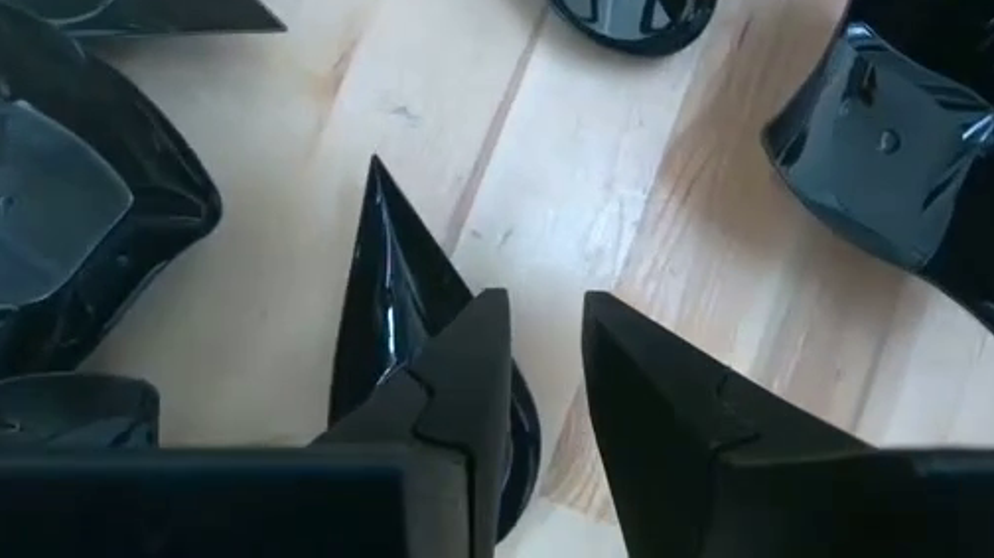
The glossy black teardrop-shaped dish located at (391, 292), left of the hand or right of it? Use a full sentence. Answer: The glossy black teardrop-shaped dish located at (391, 292) is positioned to the gripper's left.
Going 4.6 cm along the direction the fingers point: short of the glossy black teardrop-shaped dish located at (391, 292) still? Answer yes or no. Answer: No
